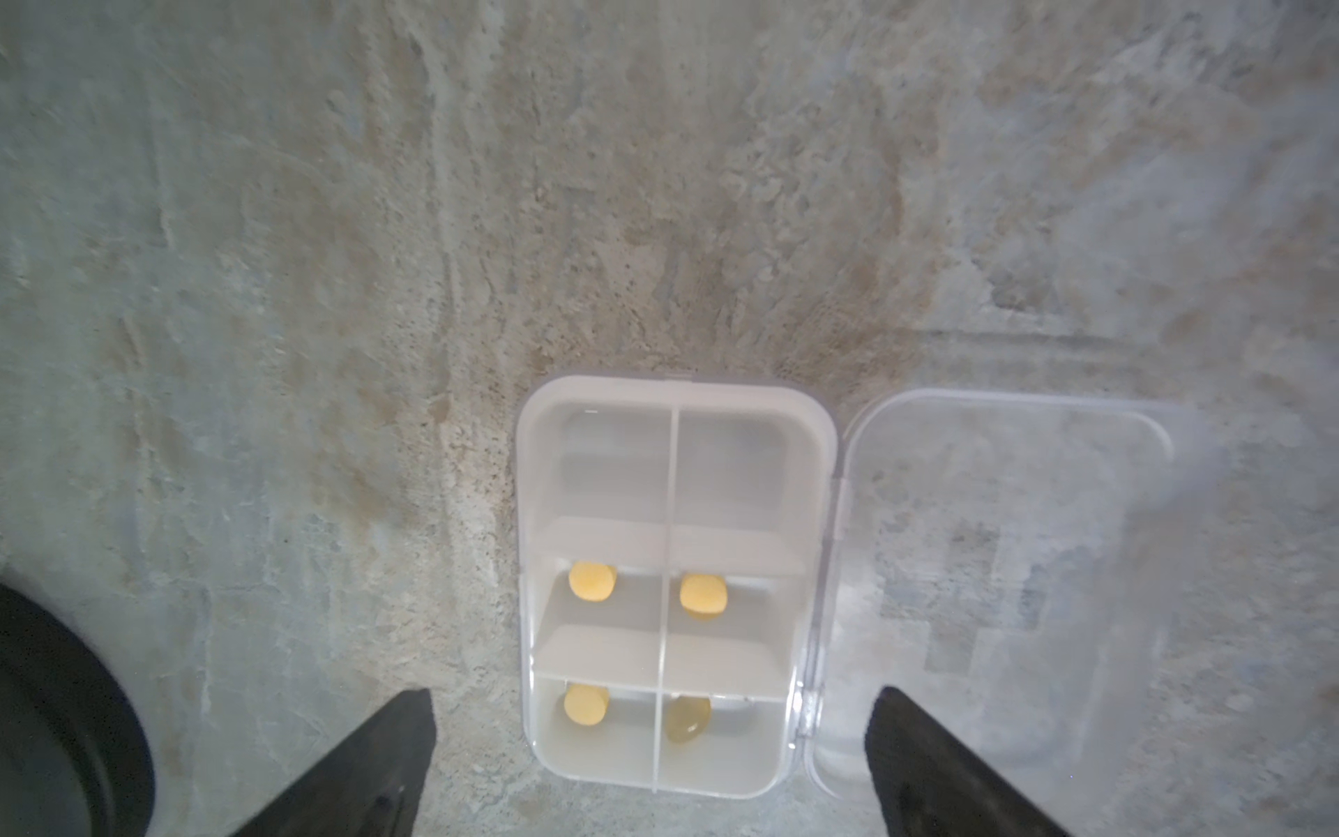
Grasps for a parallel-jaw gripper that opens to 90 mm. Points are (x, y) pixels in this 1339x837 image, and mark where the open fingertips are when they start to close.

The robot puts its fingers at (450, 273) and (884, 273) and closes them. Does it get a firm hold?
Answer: No

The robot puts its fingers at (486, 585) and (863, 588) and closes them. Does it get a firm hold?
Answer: Yes

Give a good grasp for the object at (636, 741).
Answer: [[485, 578], [860, 602]]

